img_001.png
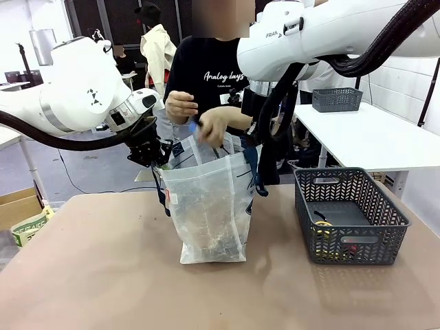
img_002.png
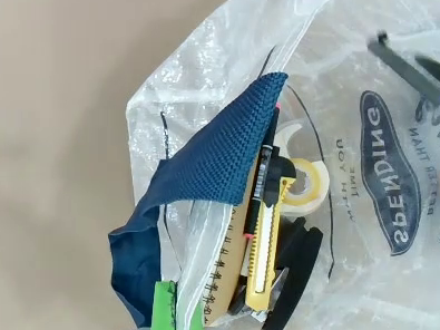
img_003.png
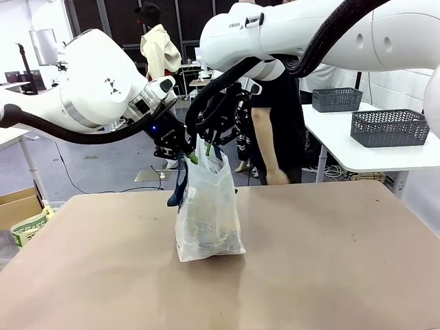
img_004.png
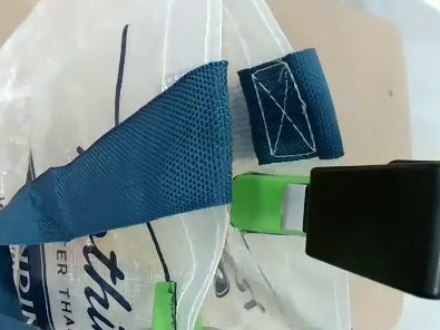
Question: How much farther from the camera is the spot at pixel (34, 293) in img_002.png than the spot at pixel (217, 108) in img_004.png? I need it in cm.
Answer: 20.9

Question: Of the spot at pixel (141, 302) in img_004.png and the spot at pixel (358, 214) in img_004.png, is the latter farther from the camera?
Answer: no

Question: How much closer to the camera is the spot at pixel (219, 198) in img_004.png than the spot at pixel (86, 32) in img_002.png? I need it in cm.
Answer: 24.8

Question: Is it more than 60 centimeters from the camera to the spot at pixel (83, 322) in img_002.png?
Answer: no

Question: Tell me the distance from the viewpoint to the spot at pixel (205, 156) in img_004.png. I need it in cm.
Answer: 10.7

